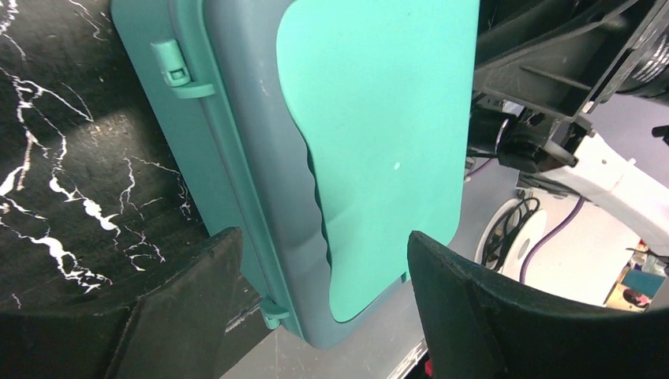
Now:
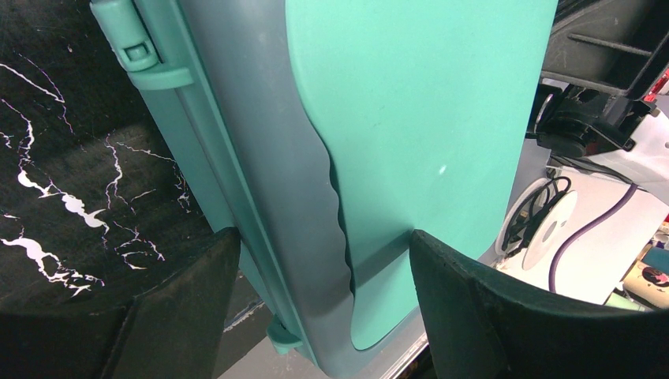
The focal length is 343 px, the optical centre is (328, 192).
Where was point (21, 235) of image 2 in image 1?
[47, 234]
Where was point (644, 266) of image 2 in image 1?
[624, 288]
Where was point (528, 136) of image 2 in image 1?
[490, 155]
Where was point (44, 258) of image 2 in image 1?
[63, 257]
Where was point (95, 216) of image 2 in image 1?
[110, 220]
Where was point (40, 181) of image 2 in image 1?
[67, 187]
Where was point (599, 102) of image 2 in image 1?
[546, 125]
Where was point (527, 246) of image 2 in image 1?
[503, 264]
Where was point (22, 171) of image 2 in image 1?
[54, 178]
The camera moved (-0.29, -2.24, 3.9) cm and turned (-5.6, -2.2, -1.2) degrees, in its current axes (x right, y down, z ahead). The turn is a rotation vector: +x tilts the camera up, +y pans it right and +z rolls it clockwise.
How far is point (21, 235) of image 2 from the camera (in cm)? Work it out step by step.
In image 1: (47, 234)
Lens distortion: small
Corrected for the turn = (47, 234) rotated by (5.6, 2.2, 1.2) degrees = (70, 194)
Disparity in x = 70 - 21 = 49 px
Pixels from centre = 70 - 328 = -258 px
Depth = (focal length * move right - pixels from centre * move ahead) / disparity = (343 * (-0.29) - (-258) * 3.9) / 49 = (-99.47 - (-1006.2)) / 49 = 906.73 / 49 = 18.5 cm
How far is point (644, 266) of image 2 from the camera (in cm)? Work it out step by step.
In image 1: (624, 288)
Lens distortion: small
Corrected for the turn = (624, 288) rotated by (5.6, 2.2, 1.2) degrees = (639, 262)
Disparity in x = 639 - 644 = -5 px, too small to triangulate
Depth: about 238.2 cm
